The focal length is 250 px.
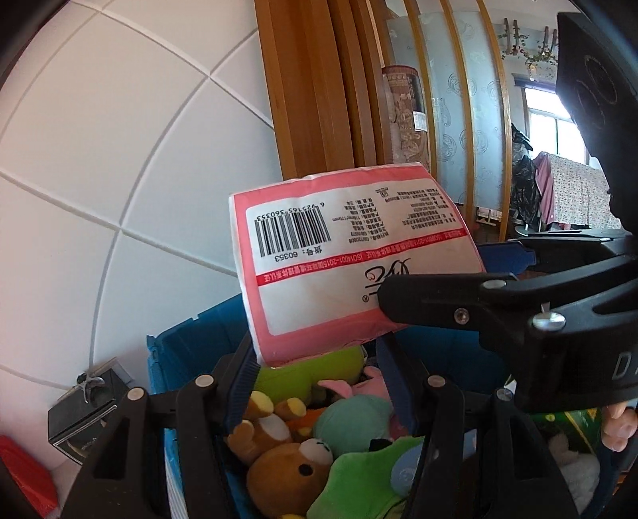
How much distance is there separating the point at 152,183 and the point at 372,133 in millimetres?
649

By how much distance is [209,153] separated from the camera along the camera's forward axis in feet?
1.731

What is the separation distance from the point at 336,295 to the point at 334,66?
2.391 feet

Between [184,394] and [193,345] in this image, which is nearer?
[184,394]

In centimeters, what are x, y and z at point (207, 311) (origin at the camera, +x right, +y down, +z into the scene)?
(-18.4, 7.0, 37.5)

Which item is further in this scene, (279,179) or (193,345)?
(279,179)

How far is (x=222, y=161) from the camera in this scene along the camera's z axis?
56.5cm

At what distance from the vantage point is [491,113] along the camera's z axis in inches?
31.41

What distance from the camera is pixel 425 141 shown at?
99.3 centimetres

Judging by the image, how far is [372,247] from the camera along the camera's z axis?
0.380ft

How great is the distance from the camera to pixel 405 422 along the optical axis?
7.2 cm

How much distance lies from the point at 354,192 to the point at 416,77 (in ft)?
3.913

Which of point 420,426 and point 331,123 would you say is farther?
point 331,123

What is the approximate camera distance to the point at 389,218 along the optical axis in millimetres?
123

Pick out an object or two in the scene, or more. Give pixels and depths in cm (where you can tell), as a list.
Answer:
- green plush [307, 373]: 35.0 cm
- brown bear [286, 466]
- pink-and-white tissue pack [351, 259]: 11.3 cm
- small dark box [85, 412]
- white tiled wall [119, 159]

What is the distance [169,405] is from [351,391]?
306mm

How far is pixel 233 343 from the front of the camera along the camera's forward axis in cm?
41.2

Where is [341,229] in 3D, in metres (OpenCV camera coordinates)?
(0.011, -0.020, 0.119)
